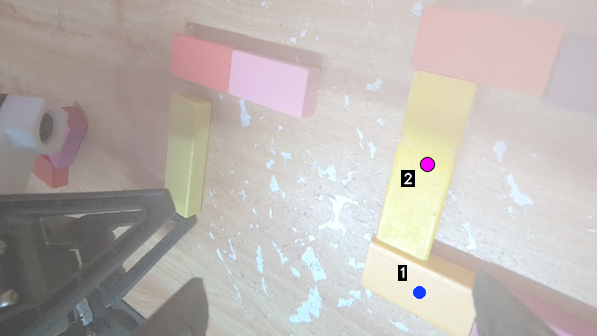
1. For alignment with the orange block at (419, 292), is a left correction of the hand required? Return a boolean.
false
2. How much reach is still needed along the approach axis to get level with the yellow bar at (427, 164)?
about 6.4 centimeters
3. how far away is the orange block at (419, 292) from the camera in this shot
about 15.9 centimeters
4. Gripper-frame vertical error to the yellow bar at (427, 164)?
up 0.4 centimeters
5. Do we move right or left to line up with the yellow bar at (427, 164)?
right
